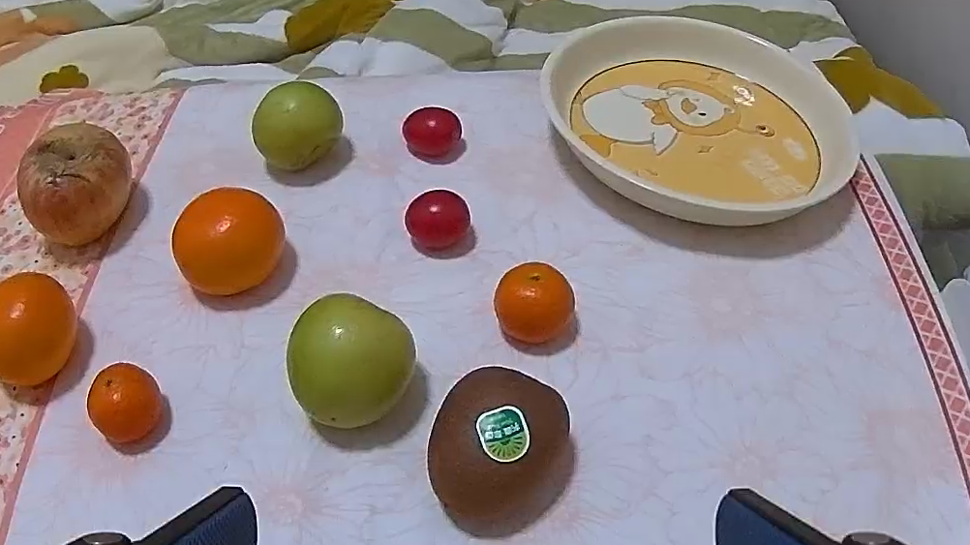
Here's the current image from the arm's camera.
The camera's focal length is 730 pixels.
1. Which would hide a smaller part of the camera image when carried close to the lens, the cherry tomato at (435, 219) or the bruised red apple at (75, 171)?
The cherry tomato
2. If x-coordinates increased from the right edge toward the left edge, would the bruised red apple at (75, 171) have a higher x-coordinate than the cherry tomato at (435, 219)?
Yes
3. Starting at the green apple at (349, 350) and applying the offset to the bruised red apple at (75, 171) twice, on which side of the bruised red apple at (75, 171) do you land, right or left?
Left
4. If the photo were mistakenly rotated 180 degrees and then flipped top-to-bottom, which side of centre would the orange at (26, 319) be on, right or left?
Right
5. If the orange at (26, 319) were moved slightly leftward in the frame, would it get farther from the green apple at (349, 350) in the image?
Yes
6. If the cherry tomato at (435, 219) and the bruised red apple at (75, 171) were each laid flat in a case, which would need the longer case, the cherry tomato at (435, 219) or the bruised red apple at (75, 171)?
The bruised red apple
